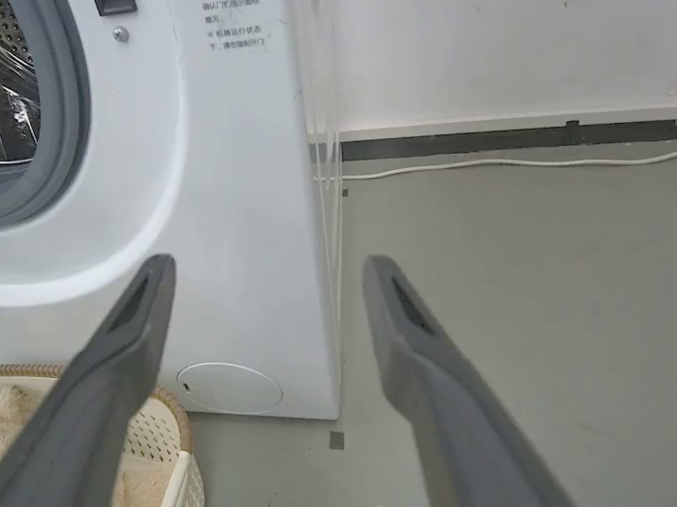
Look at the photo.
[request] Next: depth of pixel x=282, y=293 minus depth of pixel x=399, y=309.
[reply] About 11.3 in.
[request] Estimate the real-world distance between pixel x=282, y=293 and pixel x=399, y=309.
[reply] About 11.5 in.
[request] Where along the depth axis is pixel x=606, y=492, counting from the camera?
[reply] About 20.5 in.
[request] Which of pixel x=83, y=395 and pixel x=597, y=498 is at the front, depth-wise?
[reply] Pixel x=83, y=395.
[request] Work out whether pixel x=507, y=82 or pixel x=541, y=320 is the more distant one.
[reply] Pixel x=507, y=82.
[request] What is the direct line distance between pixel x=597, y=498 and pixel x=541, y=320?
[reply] About 8.6 in.
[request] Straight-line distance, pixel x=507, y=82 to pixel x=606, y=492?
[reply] About 23.8 in.
